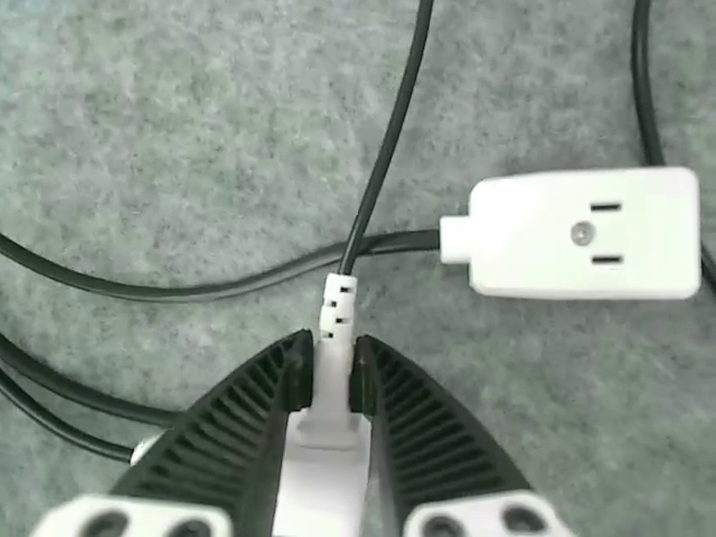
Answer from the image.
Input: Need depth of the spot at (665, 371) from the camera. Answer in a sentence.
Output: It's 13.4 cm away.
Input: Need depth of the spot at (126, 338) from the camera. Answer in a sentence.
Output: It's 14.4 cm away.
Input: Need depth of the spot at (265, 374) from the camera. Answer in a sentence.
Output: It's 10.7 cm away.
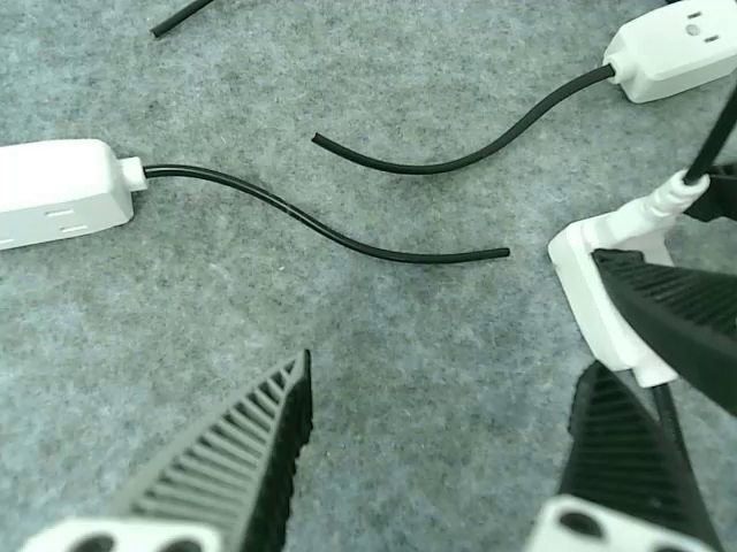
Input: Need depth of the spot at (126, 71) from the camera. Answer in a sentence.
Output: It's 20.1 cm away.
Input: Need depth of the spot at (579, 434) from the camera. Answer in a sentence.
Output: It's 9.0 cm away.
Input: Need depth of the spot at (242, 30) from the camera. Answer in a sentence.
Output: It's 21.2 cm away.
